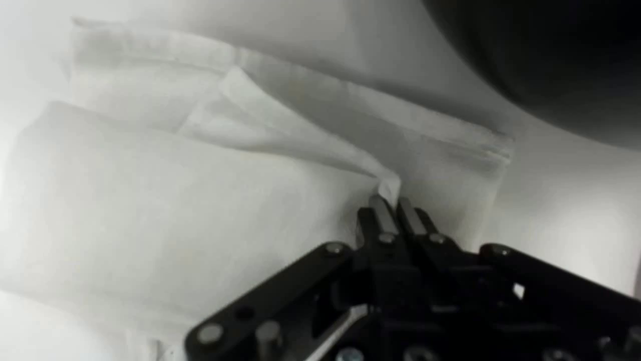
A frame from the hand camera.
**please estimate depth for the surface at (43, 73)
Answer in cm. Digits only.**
15.4

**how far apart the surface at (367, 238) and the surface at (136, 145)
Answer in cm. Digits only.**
11.5

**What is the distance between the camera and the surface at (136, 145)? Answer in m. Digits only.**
0.170

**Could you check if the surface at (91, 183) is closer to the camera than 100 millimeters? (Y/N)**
N.

